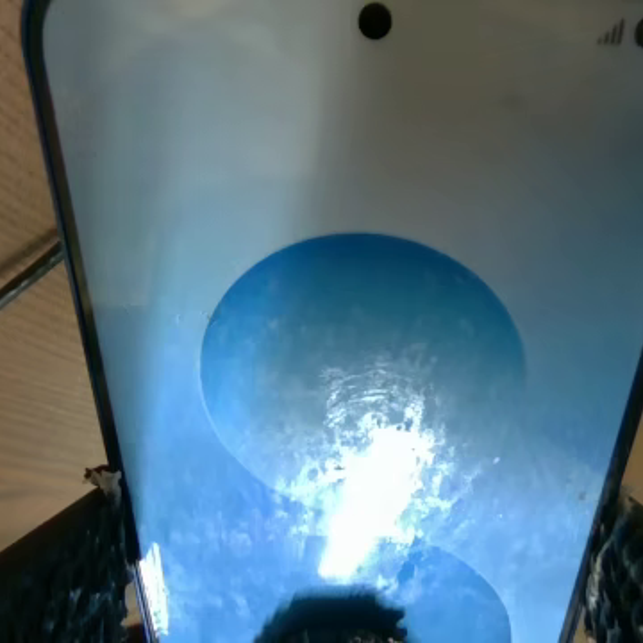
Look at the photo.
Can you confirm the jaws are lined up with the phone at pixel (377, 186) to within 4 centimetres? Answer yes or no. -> No
